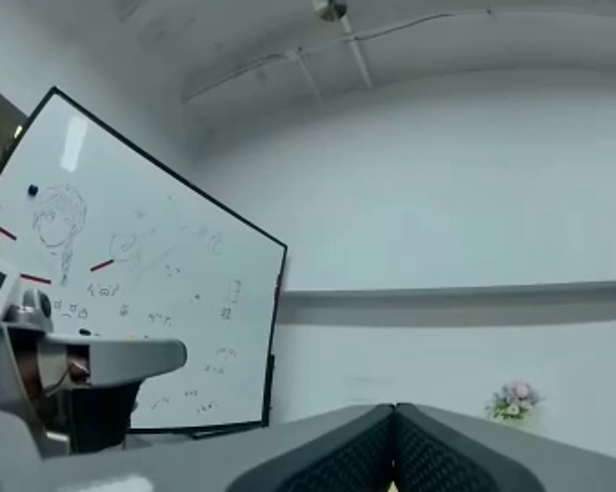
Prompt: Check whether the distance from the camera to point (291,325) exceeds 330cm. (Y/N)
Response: N

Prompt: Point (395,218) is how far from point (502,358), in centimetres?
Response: 84cm

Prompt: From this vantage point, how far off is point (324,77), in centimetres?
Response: 198cm

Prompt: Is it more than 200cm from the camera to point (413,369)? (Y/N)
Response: N

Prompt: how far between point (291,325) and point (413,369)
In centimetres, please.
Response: 72cm

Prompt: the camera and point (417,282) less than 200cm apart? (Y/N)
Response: Y

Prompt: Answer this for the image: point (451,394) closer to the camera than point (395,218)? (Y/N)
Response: Y

